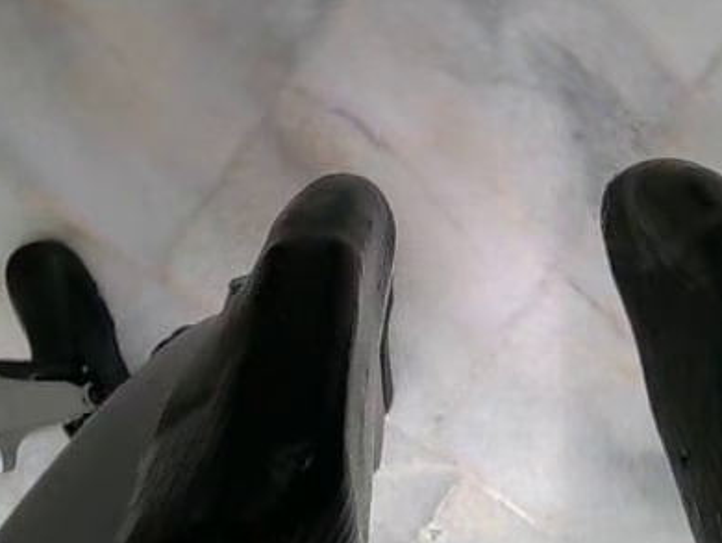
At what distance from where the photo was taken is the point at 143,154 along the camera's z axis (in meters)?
0.64

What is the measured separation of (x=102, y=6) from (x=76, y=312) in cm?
25.9

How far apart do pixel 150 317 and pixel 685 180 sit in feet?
2.04

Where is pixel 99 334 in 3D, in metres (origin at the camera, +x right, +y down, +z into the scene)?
(-0.221, 0.052, 0.645)

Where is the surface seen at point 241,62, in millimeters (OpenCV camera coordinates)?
(-101, -178, 625)

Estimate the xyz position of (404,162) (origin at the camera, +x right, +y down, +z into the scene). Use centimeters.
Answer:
(3.8, -9.3, 63.4)

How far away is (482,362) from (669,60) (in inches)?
11.95

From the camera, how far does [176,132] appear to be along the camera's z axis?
0.64 m

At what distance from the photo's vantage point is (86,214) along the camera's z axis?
2.147 ft

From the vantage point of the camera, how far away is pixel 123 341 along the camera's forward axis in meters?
0.67

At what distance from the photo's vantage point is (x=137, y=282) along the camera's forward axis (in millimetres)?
664

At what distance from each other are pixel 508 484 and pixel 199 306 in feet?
1.03

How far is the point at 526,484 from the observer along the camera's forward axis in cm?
67.7

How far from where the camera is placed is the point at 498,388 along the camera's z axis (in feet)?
2.17

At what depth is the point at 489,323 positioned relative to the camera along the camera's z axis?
0.65 meters

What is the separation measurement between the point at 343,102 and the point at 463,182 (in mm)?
123

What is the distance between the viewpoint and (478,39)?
612mm

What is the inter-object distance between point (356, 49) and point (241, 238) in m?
0.19
